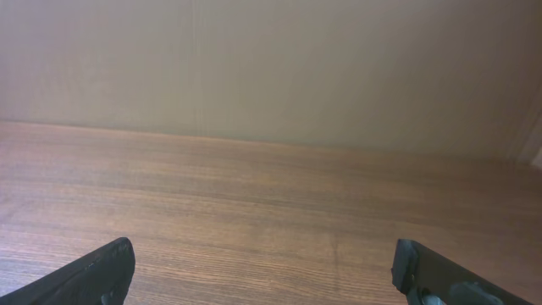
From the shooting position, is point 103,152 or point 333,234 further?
point 103,152

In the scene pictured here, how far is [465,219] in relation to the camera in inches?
16.49

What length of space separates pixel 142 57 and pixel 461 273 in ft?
2.164

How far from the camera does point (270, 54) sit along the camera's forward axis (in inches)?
22.45

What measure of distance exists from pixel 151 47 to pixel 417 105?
22.98 inches

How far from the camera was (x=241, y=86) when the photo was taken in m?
0.604

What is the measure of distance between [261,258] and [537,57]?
642 mm

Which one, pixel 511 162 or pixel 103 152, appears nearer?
pixel 103 152

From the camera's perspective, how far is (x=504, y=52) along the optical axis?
1.733 ft

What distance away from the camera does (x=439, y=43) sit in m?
0.533

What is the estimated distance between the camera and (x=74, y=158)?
0.525m

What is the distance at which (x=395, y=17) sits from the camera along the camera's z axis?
52.2 centimetres

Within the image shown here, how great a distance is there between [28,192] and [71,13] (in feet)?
1.250

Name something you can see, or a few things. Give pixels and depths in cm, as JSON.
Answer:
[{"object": "plain wall", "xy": [271, 69], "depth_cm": 58.3}]

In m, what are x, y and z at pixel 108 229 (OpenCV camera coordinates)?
(-0.211, 0.102, 0.361)

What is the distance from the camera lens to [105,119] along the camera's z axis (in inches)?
26.19

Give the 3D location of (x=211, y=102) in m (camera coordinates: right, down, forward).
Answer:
(-0.129, -0.113, 0.625)
